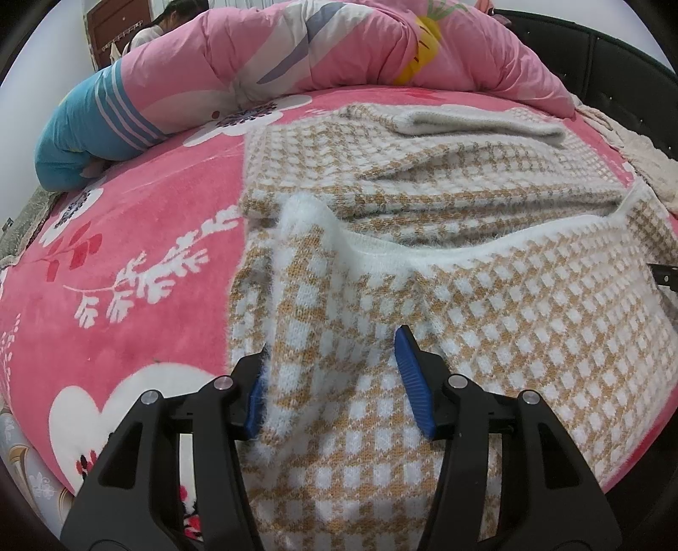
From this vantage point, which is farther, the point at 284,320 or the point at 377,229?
the point at 377,229

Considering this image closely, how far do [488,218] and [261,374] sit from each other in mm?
144

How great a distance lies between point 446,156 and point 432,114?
5.5cm

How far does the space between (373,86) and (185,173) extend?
0.399 m

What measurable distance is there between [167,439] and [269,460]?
3.6 cm

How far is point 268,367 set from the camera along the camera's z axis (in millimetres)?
86

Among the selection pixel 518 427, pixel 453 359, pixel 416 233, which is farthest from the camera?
pixel 416 233

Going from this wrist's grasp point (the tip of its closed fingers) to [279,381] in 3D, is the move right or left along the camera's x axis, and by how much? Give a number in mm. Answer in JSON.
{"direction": "left", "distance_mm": 20}

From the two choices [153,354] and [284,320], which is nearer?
[284,320]

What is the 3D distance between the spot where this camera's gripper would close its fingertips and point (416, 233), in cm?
6.8

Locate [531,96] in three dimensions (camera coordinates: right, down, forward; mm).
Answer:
(438, -398, 372)

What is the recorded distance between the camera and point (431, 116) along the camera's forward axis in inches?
6.73

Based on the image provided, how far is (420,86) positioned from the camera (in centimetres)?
43.0

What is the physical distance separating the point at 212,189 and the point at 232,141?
14.2cm

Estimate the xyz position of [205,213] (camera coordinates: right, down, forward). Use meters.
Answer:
(-0.111, -0.046, 0.189)

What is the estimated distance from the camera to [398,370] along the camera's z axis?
0.106 meters

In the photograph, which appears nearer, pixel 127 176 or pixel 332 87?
pixel 127 176

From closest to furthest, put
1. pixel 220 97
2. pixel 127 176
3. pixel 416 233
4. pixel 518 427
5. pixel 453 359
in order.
pixel 518 427 < pixel 453 359 < pixel 416 233 < pixel 127 176 < pixel 220 97

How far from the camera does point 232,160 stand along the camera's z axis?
251mm

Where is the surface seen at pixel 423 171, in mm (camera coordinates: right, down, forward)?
(52, -62, 149)

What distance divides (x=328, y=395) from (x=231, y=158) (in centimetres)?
26.5

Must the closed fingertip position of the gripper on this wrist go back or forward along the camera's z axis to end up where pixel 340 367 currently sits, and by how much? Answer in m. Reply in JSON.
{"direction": "back", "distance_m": 0.032}

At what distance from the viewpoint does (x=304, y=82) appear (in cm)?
41.6

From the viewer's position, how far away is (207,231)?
17.7cm

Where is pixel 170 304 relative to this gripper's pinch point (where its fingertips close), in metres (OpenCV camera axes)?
(-0.106, -0.013, 0.006)

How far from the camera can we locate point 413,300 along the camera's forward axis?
0.119 m

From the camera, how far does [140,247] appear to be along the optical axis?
0.169m
